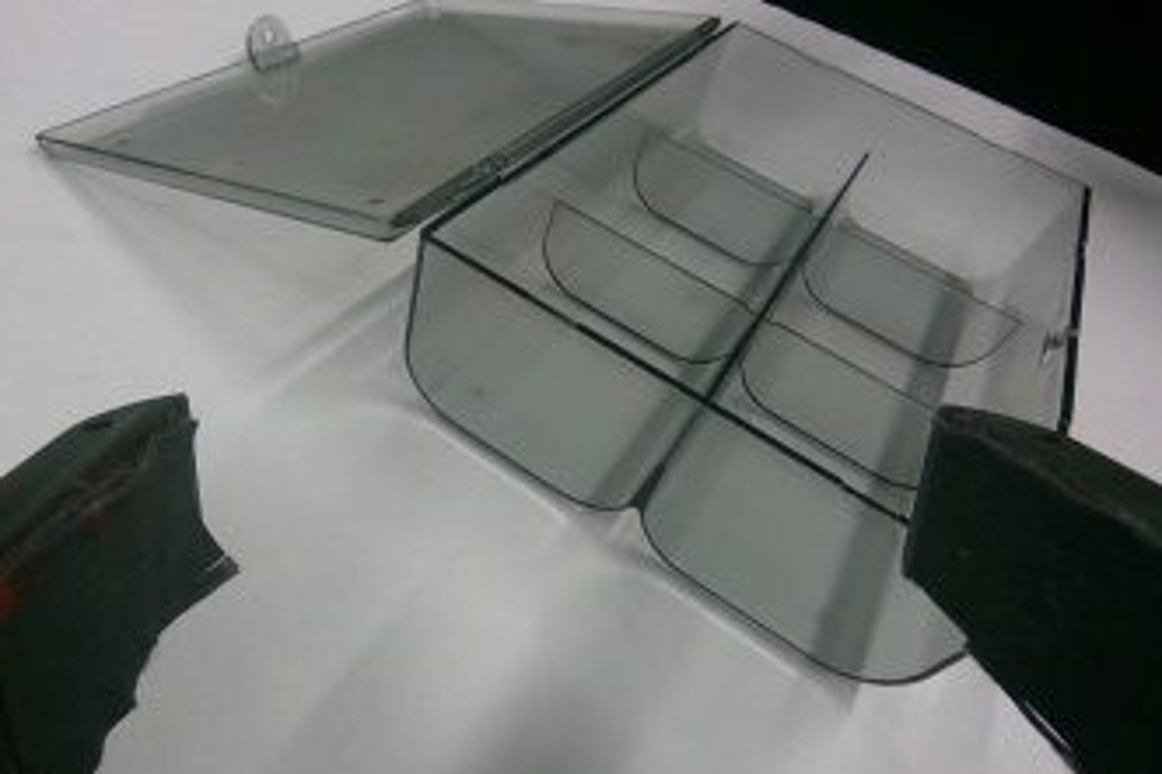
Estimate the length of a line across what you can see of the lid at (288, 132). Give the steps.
True size ≈ 15.3 cm
Edge pixels: (70, 160), (633, 88)
Apparent size = sqrt((633 - 70)^2 + (160 - 88)^2) = 568 px
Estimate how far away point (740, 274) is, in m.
0.230
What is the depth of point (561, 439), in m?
0.154
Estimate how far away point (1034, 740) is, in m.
0.150
